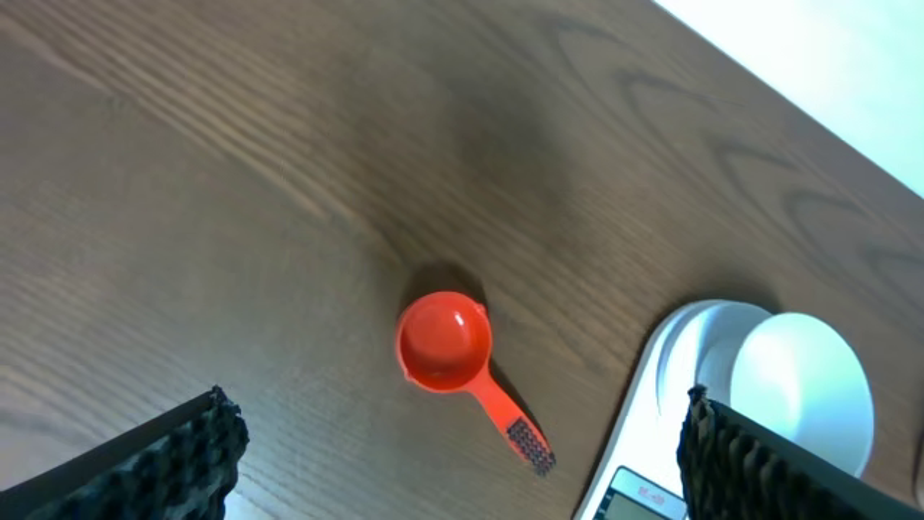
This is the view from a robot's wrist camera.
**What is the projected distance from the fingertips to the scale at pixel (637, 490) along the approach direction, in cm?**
16 cm

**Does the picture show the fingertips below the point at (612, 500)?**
no

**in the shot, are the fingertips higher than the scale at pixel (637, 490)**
yes

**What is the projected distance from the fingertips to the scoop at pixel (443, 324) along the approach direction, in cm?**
20 cm

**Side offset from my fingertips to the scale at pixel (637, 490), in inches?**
right by 5 in

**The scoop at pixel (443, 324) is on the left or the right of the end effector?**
left

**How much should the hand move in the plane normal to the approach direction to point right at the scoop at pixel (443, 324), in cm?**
left by 2 cm, then down by 11 cm

